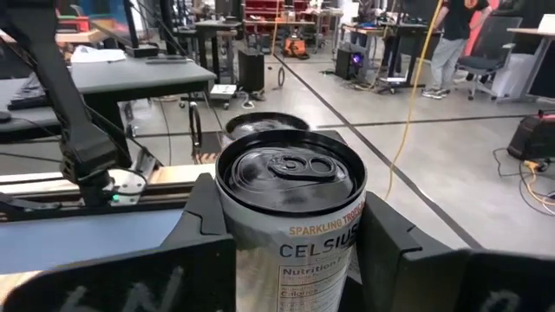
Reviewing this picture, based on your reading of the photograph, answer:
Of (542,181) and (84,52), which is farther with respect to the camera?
(542,181)

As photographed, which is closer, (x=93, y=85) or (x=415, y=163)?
(x=93, y=85)

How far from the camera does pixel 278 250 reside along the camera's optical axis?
81 millimetres

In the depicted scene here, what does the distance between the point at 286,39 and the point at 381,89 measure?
2.339 metres

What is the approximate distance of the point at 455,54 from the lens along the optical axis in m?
3.870

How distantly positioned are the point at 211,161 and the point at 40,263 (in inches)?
73.94

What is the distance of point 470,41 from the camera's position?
401.4 centimetres

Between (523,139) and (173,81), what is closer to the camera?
(173,81)

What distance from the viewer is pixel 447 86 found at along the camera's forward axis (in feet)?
13.697

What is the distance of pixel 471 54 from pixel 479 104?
0.729 metres

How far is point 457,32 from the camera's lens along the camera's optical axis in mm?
3663

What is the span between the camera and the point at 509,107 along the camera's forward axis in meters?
3.842

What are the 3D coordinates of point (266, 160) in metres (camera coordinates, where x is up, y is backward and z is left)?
(-0.001, -0.101, 0.005)

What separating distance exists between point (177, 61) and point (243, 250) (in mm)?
1295

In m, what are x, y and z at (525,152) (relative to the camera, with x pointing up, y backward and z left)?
(0.035, -2.420, -2.146)

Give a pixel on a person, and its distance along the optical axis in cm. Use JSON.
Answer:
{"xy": [451, 35], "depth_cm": 369.9}

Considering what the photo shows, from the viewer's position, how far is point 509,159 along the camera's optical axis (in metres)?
2.530

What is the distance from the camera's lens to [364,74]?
4.573m
